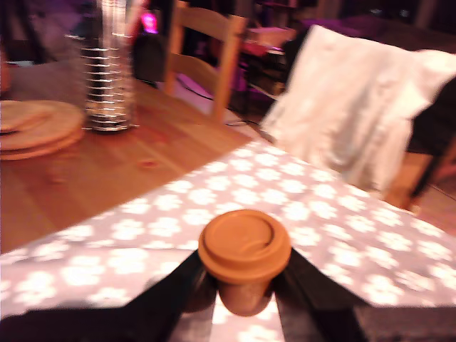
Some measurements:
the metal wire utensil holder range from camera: 20.7 inches
